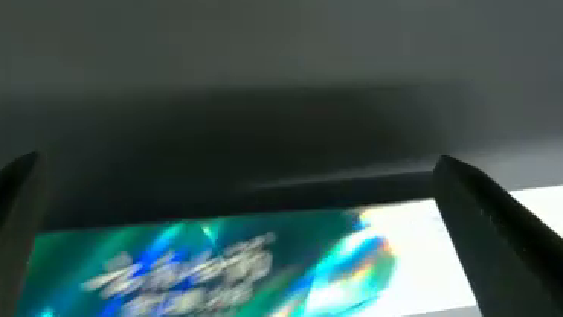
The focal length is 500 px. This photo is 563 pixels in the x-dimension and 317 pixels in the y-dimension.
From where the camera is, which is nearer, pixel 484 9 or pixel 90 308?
pixel 90 308

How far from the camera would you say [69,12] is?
21.2 cm

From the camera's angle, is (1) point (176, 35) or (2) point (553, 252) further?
(1) point (176, 35)

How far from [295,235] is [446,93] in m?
0.146

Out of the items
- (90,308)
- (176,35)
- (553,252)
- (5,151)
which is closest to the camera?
(553,252)

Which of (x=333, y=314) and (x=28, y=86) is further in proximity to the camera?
(x=28, y=86)

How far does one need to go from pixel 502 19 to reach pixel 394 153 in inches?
4.38

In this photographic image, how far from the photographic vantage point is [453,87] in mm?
274

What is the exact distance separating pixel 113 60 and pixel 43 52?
0.030 m

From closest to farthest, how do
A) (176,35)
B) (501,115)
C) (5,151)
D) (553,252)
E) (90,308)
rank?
(553,252), (90,308), (5,151), (176,35), (501,115)

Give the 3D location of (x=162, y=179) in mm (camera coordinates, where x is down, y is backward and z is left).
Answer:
(9, -206, 50)

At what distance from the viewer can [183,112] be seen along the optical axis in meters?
0.218

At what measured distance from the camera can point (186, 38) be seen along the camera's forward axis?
0.749 feet

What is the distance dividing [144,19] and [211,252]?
12.4cm

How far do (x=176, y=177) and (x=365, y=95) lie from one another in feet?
0.338

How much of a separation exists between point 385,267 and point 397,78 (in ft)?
0.403

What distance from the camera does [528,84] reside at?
0.293m

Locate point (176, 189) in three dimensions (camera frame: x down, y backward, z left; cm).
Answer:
(1.3, -20.7, 4.4)

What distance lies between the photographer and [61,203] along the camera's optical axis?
18.9 centimetres

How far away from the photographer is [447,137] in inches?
10.38

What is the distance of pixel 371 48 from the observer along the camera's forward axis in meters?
0.263

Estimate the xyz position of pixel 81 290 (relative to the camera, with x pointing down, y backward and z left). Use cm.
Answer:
(3.8, -13.7, 5.8)

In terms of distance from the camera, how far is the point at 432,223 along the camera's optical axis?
0.180 meters
